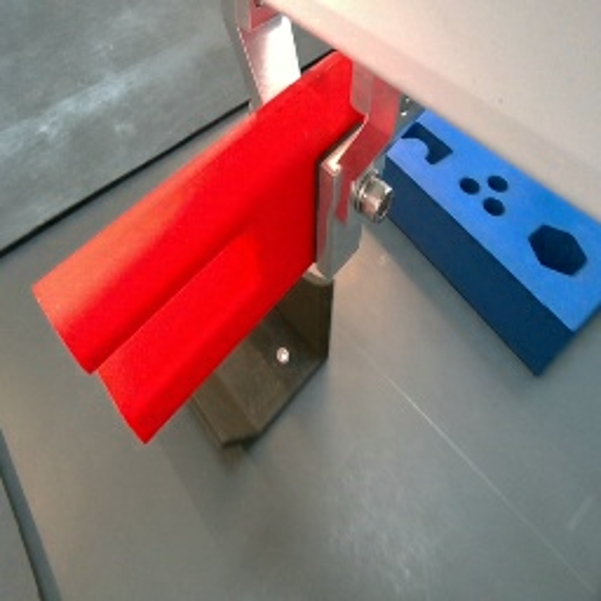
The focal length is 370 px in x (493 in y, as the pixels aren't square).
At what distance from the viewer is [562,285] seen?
0.28 meters

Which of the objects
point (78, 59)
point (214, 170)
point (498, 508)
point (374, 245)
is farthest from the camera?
point (78, 59)

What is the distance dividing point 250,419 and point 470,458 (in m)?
0.16

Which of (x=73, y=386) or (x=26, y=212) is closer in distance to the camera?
(x=73, y=386)

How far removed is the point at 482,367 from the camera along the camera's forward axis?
300mm

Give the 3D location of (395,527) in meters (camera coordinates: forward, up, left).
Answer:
(0.244, -0.114, -0.068)

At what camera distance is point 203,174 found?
0.10 m

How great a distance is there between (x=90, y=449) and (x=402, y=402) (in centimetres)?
24.0

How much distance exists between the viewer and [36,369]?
30.7 centimetres

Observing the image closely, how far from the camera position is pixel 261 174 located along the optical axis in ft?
0.36

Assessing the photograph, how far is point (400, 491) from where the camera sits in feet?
0.84

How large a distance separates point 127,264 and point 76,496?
9.00 inches

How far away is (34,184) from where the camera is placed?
380 mm

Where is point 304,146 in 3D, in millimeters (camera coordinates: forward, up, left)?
(118, 37, -3)

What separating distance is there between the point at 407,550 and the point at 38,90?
0.47 m

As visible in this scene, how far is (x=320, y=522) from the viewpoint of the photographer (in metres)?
0.25

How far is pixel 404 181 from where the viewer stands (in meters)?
0.35

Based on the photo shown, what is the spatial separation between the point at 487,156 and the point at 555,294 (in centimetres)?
13.1

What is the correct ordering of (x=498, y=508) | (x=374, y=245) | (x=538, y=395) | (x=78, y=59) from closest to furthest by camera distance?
(x=498, y=508), (x=538, y=395), (x=374, y=245), (x=78, y=59)

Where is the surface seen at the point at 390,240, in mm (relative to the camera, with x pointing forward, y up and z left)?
(371, 46, -99)

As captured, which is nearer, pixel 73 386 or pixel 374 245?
pixel 73 386

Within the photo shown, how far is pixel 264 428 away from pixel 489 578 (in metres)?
0.16

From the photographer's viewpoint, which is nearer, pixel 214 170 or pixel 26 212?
pixel 214 170
